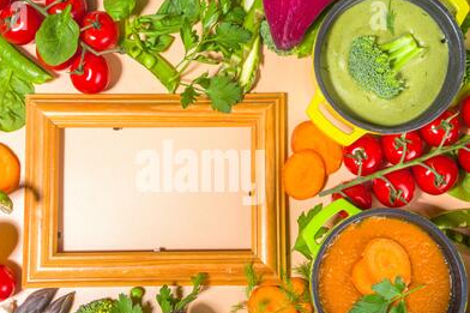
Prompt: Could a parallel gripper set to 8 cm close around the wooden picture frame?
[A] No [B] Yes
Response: [A] No

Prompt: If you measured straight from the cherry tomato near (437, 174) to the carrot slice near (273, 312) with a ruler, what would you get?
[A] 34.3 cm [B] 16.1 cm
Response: [B] 16.1 cm

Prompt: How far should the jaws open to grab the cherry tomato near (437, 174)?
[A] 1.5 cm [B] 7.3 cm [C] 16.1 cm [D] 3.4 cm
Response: [D] 3.4 cm

